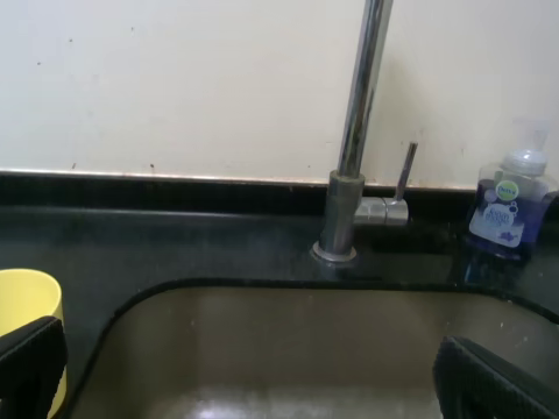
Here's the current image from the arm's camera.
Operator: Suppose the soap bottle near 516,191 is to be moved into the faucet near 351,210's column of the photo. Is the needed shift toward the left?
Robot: Yes
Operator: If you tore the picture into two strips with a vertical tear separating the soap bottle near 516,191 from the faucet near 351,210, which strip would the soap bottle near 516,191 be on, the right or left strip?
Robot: Right
